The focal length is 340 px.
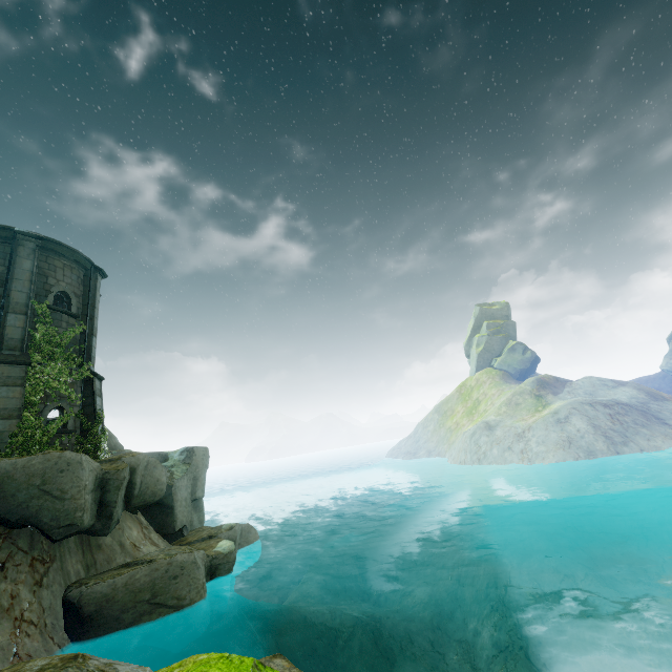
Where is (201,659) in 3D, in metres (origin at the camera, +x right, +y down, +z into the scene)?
(-0.97, 2.34, 2.43)

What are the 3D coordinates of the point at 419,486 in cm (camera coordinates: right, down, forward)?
(1143, 2063, 4600)

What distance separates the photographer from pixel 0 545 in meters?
9.91

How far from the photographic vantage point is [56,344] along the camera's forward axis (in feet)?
46.8

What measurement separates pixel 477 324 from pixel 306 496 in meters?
44.9

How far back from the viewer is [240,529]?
55.4 feet

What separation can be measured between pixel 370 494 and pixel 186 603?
142 ft

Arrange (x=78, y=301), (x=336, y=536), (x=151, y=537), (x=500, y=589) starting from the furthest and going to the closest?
1. (x=336, y=536)
2. (x=500, y=589)
3. (x=78, y=301)
4. (x=151, y=537)

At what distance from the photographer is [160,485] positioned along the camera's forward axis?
608 inches

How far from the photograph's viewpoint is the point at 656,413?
1182 inches

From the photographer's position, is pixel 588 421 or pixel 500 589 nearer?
pixel 500 589

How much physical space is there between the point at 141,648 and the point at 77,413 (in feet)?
30.1

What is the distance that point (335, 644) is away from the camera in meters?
18.5

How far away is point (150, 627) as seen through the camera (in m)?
10.0

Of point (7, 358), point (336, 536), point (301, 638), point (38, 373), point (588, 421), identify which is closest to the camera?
point (7, 358)

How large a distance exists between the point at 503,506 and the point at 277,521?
3763 cm

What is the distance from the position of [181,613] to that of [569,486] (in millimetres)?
25628

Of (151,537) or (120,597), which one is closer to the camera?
(120,597)

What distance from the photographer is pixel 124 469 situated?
42.2 feet

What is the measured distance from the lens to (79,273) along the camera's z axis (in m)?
16.6

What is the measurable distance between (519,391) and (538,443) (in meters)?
10.8

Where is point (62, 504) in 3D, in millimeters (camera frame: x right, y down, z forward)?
(-8611, 5306, 10578)

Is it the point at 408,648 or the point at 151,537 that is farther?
the point at 408,648
